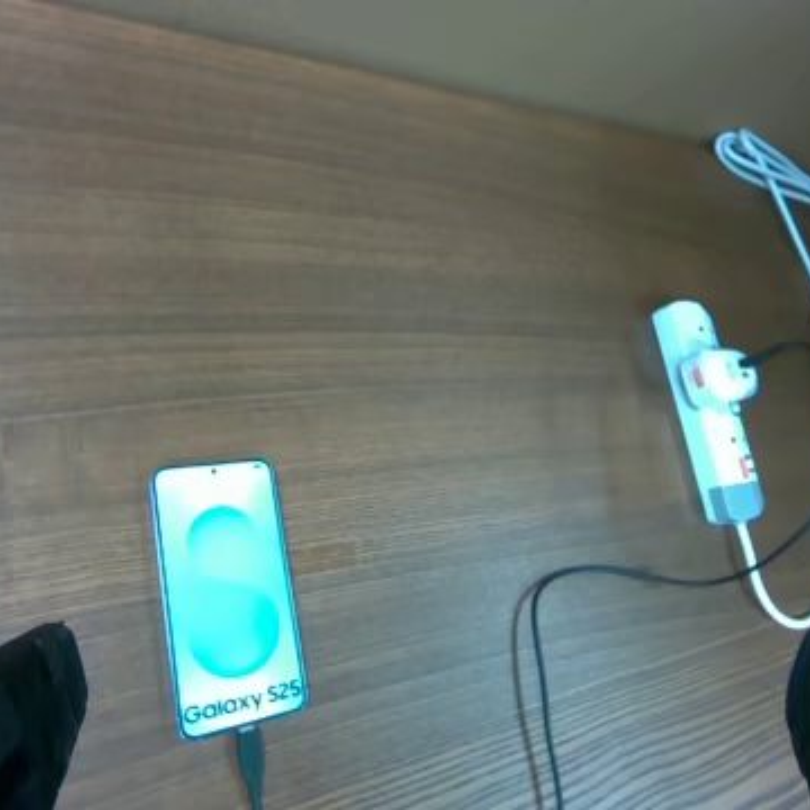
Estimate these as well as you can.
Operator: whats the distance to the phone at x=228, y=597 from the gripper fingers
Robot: 340 millimetres
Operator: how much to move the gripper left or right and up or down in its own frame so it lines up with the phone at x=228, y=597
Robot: left by 122 millimetres and down by 201 millimetres
